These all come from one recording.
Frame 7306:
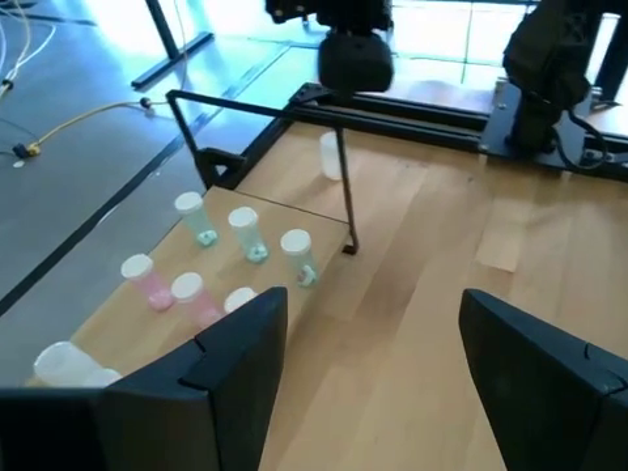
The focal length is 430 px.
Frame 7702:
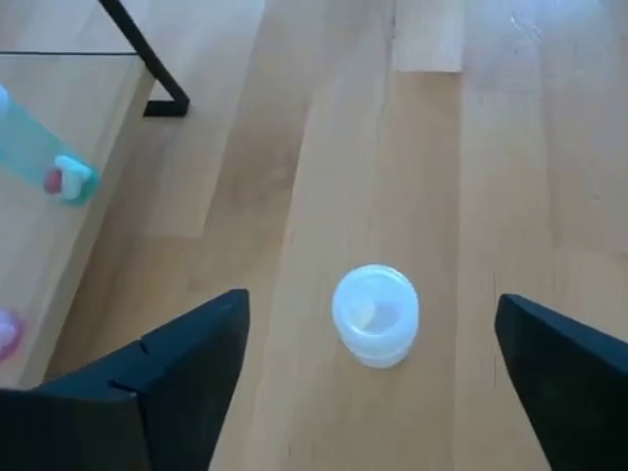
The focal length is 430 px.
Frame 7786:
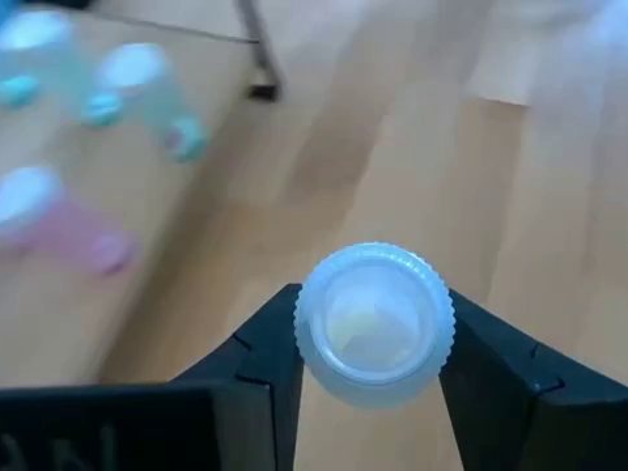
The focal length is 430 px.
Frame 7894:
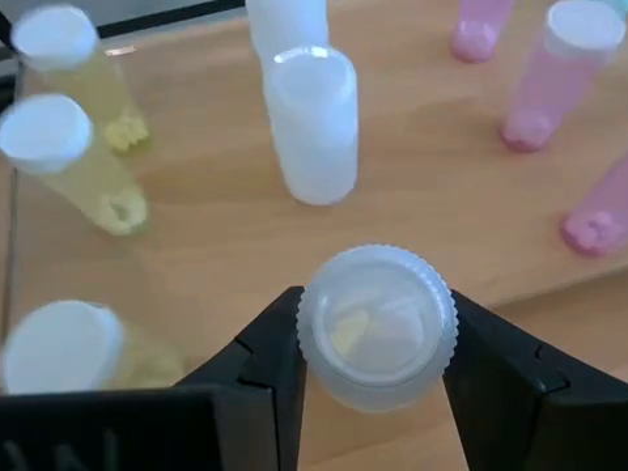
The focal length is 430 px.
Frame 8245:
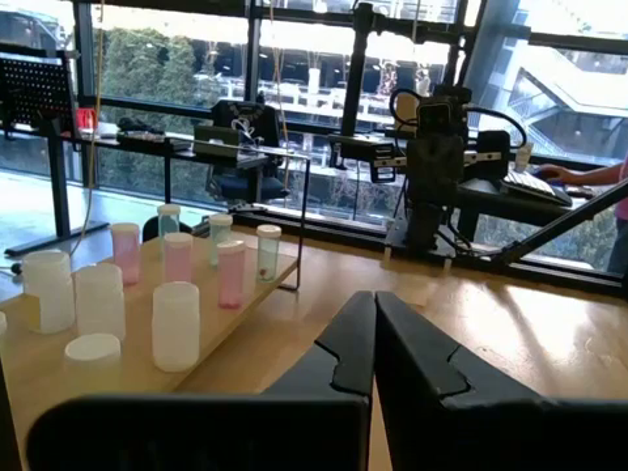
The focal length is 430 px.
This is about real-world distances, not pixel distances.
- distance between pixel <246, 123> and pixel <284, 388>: 248 cm
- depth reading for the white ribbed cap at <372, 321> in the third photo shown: 9 cm
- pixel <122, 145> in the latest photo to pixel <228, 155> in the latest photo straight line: 62 cm
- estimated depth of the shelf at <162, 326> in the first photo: 41 cm
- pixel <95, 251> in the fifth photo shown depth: 291 cm
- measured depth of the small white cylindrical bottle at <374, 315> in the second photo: 15 cm
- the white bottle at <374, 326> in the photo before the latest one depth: 9 cm
